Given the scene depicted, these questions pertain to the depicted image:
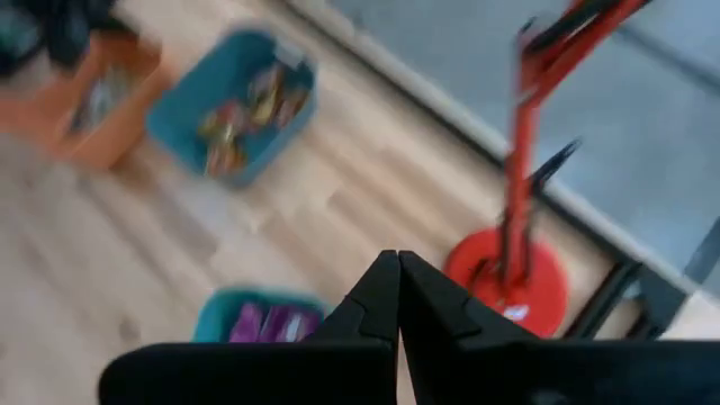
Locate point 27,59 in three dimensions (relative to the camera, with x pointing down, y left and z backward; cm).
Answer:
(-22.8, 53.7, -57.3)

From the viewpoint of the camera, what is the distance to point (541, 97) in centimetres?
27.0

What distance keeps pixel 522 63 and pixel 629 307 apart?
35.0 cm

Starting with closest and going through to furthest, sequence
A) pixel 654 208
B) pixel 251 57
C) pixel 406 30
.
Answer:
pixel 251 57 < pixel 654 208 < pixel 406 30

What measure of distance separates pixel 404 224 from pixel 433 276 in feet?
1.314

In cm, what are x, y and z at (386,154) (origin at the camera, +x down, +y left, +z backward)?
(-6.8, -2.7, -51.3)

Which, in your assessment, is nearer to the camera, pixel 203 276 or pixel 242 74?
pixel 203 276

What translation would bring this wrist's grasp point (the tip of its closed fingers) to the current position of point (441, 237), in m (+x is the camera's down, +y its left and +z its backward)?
(0.026, -0.087, -0.369)

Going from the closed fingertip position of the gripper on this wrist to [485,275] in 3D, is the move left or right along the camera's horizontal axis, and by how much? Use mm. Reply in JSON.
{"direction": "right", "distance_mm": 129}

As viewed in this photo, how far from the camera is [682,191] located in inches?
53.79

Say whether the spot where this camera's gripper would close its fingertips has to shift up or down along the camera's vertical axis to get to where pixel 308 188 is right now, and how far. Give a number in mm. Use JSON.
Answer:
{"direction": "up", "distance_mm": 39}

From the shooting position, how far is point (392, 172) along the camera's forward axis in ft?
1.659

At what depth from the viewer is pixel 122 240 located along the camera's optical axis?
490 millimetres

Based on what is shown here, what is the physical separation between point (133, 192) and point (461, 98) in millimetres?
1274

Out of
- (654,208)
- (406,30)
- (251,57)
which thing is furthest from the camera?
(406,30)

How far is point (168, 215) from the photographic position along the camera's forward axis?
49.8 centimetres

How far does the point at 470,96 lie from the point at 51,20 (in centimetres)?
135.9

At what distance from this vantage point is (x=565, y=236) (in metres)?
0.472

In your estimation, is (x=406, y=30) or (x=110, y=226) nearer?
(x=110, y=226)

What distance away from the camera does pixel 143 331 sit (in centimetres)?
45.6

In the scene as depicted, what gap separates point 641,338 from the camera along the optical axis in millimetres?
423

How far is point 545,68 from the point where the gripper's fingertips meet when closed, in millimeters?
216

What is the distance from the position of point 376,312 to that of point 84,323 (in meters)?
0.550

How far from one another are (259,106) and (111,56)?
0.270m

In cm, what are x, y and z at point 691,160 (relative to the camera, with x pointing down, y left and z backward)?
(-16.7, -125.1, -139.9)

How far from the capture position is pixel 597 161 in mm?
1403
